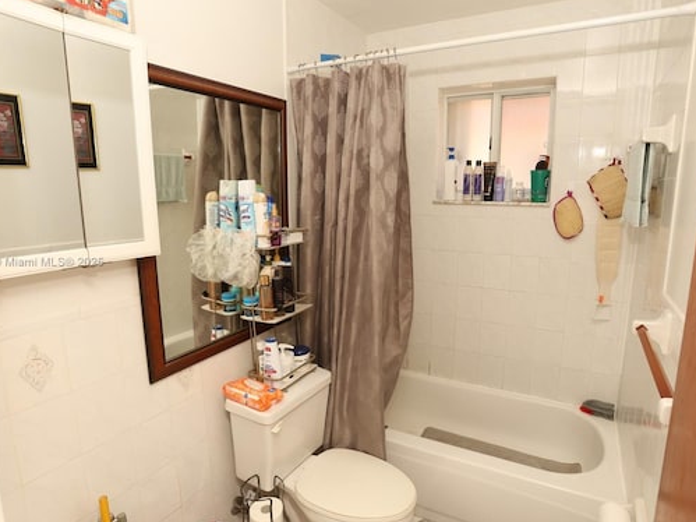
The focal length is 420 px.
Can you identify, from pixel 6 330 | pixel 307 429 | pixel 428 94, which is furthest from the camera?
pixel 428 94

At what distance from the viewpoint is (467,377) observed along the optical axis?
2.48m

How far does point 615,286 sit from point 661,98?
0.92 meters

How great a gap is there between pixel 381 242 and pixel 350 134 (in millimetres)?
472

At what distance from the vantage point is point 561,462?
2127 millimetres

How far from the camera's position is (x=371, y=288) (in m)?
1.77

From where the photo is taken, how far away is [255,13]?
1714mm

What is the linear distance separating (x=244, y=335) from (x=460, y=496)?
1170 millimetres

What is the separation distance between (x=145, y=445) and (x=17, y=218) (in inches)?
31.9

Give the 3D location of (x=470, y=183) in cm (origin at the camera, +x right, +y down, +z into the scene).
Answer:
(70, -44, 234)

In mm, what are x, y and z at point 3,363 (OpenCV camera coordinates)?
(-832, 249, 1062)

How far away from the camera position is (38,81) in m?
1.06

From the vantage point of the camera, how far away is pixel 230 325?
1713mm

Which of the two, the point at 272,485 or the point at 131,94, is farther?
the point at 272,485

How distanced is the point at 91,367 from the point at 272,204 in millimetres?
792

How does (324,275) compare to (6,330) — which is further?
(324,275)

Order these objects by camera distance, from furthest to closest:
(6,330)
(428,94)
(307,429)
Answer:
(428,94), (307,429), (6,330)

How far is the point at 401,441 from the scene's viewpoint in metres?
1.90

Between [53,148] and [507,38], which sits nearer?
[53,148]

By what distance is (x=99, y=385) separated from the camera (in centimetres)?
127

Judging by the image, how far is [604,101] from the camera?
1.94 meters

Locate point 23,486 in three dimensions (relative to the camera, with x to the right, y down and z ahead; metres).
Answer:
(-0.83, 0.58, 1.12)

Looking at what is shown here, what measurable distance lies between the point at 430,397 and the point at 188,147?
6.41 feet
